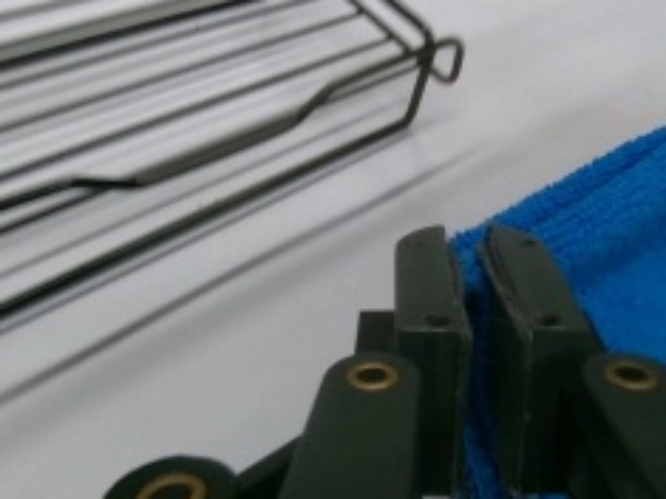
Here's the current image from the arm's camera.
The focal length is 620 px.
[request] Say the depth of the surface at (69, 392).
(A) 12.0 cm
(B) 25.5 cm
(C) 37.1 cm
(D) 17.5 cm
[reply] D
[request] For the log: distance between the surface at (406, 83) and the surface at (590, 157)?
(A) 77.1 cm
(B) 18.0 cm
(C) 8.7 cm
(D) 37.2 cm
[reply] C
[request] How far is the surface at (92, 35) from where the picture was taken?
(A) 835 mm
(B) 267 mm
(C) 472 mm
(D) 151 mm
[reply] B
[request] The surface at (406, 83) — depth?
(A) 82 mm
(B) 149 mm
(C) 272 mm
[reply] C
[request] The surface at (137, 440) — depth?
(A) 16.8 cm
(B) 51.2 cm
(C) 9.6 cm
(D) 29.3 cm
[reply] A
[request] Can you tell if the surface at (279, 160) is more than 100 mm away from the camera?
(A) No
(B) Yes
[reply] B
